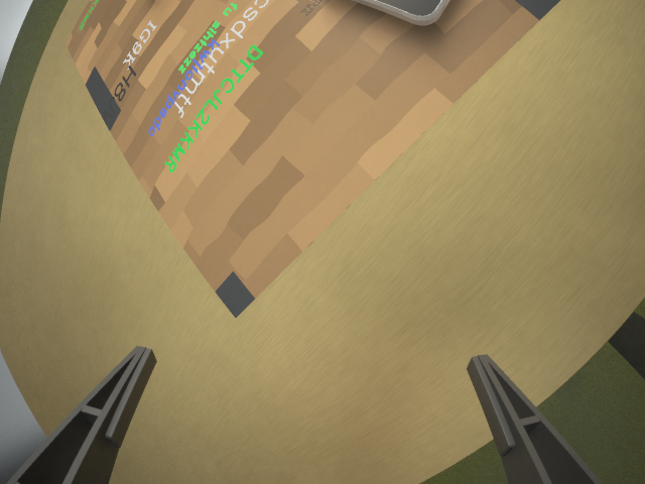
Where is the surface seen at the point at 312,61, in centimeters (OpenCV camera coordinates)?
(-0.5, -9.5, 15.5)

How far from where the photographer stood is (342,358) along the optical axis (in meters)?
0.171

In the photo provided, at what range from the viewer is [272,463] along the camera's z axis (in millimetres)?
202

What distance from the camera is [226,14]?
169 millimetres

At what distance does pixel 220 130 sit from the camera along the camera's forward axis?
0.589 ft

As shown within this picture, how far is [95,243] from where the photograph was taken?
0.240 meters

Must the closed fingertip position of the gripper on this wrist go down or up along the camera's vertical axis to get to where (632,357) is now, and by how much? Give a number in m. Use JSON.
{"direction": "down", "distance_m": 0.174}

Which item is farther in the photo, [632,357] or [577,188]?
[632,357]

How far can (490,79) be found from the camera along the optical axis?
127mm

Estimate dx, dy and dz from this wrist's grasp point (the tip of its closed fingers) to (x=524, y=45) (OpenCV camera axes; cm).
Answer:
(10.1, -13.3, 2.2)

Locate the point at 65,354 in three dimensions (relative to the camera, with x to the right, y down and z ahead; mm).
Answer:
(-320, 140, 304)

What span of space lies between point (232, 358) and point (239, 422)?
0.181 ft

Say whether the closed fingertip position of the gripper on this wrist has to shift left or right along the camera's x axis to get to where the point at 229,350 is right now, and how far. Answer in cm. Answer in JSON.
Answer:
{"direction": "left", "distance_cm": 5.7}

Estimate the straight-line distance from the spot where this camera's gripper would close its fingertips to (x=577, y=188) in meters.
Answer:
0.140

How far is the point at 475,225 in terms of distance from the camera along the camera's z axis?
0.140 m

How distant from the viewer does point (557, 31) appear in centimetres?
10.9

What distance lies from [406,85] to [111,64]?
245 millimetres

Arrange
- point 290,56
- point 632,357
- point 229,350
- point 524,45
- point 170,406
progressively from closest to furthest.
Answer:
point 524,45 → point 290,56 → point 229,350 → point 170,406 → point 632,357

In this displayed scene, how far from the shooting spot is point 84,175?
0.238m

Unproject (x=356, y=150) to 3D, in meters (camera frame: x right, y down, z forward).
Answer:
(0.016, -0.044, 0.154)

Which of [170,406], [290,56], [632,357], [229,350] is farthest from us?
[632,357]

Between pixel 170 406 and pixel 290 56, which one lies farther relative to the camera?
pixel 170 406

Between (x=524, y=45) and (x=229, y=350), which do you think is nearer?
(x=524, y=45)

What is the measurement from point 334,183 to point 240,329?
10.5 cm

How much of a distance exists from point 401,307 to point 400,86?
10.7cm

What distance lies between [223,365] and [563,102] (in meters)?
0.248
